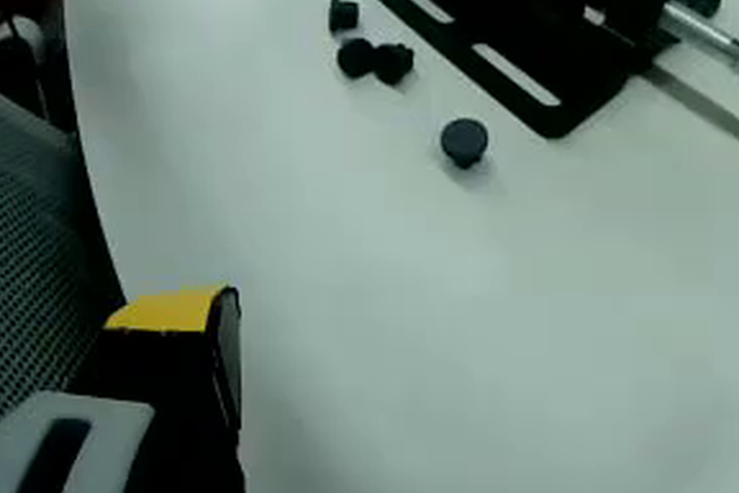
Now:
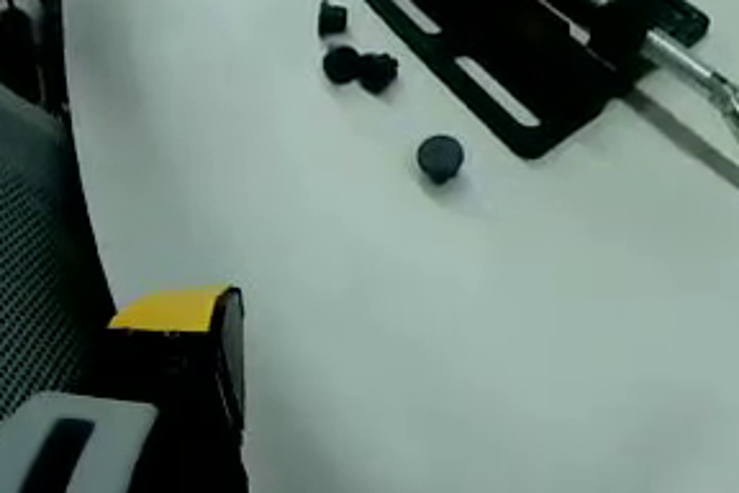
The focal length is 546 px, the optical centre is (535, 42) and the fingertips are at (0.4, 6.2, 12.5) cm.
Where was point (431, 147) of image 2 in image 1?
[454, 131]
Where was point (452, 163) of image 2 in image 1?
[477, 146]
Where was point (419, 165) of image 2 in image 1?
[443, 150]
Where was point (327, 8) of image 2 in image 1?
[337, 5]
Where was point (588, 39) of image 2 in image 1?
[603, 19]
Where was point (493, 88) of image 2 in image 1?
[512, 71]
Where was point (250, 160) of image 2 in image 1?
[264, 157]
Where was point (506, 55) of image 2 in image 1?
[522, 38]
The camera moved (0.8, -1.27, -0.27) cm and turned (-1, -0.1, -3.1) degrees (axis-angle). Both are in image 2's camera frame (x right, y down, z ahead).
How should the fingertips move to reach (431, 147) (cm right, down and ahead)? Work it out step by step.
Same point in image 1: (454, 131)
Lens distortion: too large to triangulate
Estimated depth ≈ 21.3 cm
Right of the camera = (x - centre x) · depth / focal length = (431 - 535) · 21.3 / 546 = -4.1 cm
Down from the camera = (y - centre y) · depth / focal length = (147 - 42) · 21.3 / 546 = 4.1 cm
Offset = (right, down, depth) - fingertips = (-4.1, 4.1, 21.3) - (0.4, 6.2, 12.5) = (-4.5, -2.1, 8.8) cm
If I closed now, would that point be between the fingertips? no
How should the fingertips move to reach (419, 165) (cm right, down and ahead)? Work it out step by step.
Same point in image 1: (443, 150)
Lens distortion: too large to triangulate
Estimated depth ≈ 21.0 cm
Right of the camera ≈ -4.6 cm
Down from the camera ≈ 4.9 cm
Offset = (right, down, depth) - fingertips = (-4.6, 4.9, 21.0) - (0.4, 6.2, 12.5) = (-5.0, -1.3, 8.5) cm
If I closed now, would that point be between the fingertips? no
